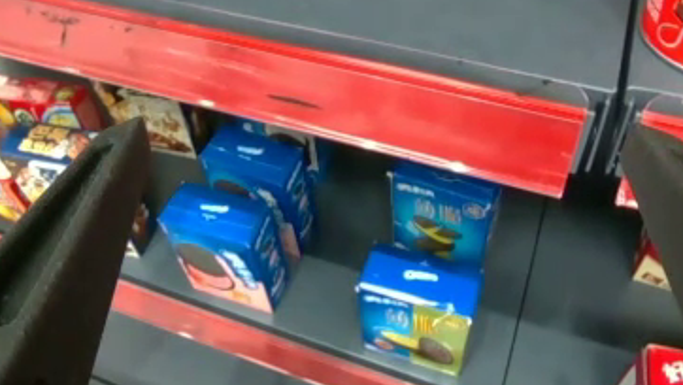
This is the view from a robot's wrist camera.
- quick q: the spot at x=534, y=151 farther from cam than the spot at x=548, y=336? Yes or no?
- No.
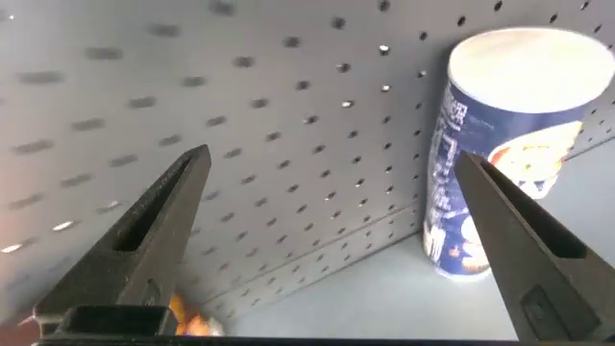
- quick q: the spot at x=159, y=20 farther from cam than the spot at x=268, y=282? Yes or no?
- No.
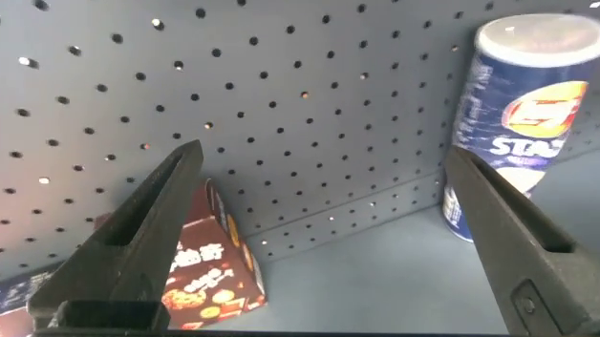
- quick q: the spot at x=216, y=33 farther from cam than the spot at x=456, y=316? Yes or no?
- No.
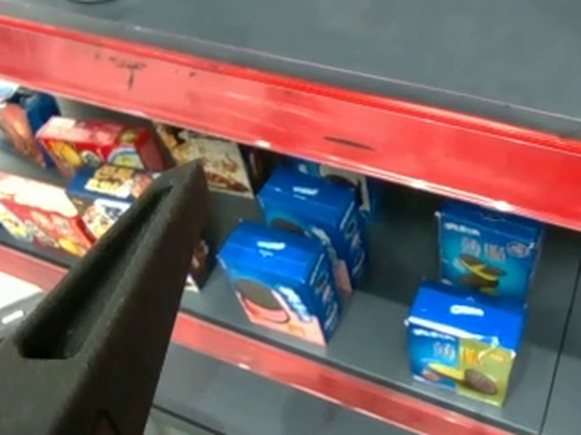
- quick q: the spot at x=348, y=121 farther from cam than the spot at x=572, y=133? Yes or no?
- Yes.
